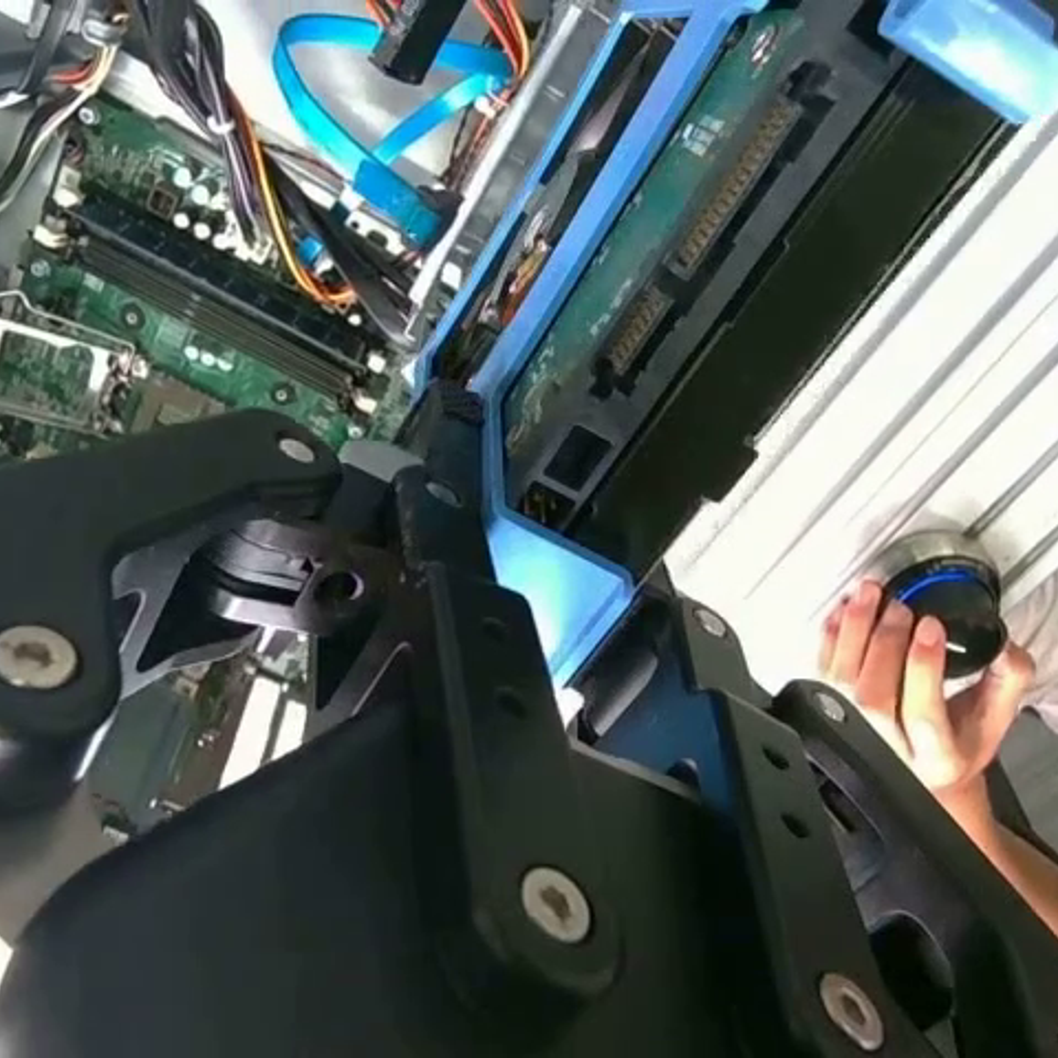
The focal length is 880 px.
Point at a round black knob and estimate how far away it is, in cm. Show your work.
Position in the image: (940, 571)
Endpoints: (908, 538), (997, 655)
Span in the image = sqrt((997 - 908)**2 + (655 - 538)**2) = 147 px
Actual span ~ 7.3 cm
Depth = focal length * actual span / span in the image = 880 * 7.3 / 147 = 43.7 cm
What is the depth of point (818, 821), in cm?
8.5
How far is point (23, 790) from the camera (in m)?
0.063
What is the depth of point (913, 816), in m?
0.100
